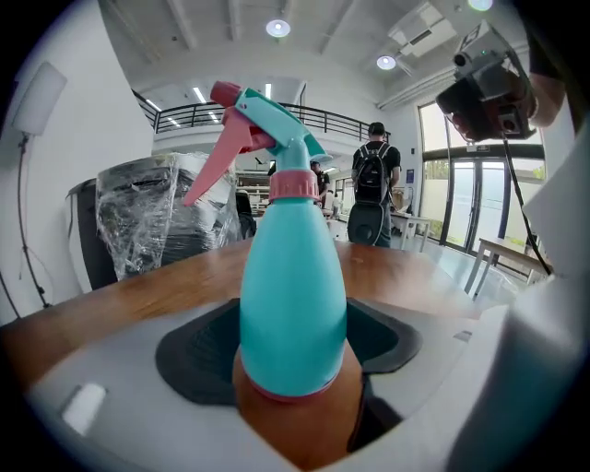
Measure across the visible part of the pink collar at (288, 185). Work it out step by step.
Actual size ≈ 2.5 cm
Endpoints: (270, 186), (316, 184)
Size in pixels = sqrt((316 - 270)^2 + (186 - 184)^2) = 46 px
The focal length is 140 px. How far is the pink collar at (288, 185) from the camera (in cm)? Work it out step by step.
Distance = focal length * actual size / size in pixels = 140 * 2.5 / 46 = 7.6 cm
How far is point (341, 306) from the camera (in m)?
0.065
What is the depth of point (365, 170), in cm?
119.5
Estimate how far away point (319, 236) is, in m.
0.069
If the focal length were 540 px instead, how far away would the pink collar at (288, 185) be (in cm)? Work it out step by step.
Distance = focal length * actual size / size in pixels = 540 * 2.5 / 46 = 29.3 cm
